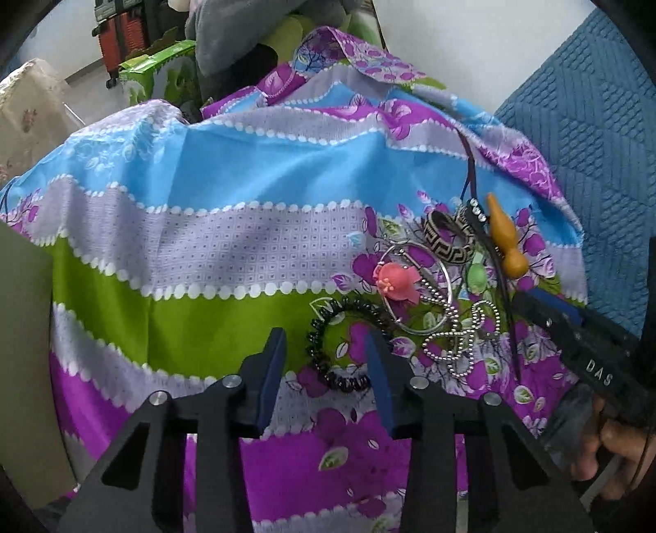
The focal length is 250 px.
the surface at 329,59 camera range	352 millimeters
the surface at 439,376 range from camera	145 millimeters
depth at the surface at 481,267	178 millimeters
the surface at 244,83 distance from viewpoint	390 millimeters
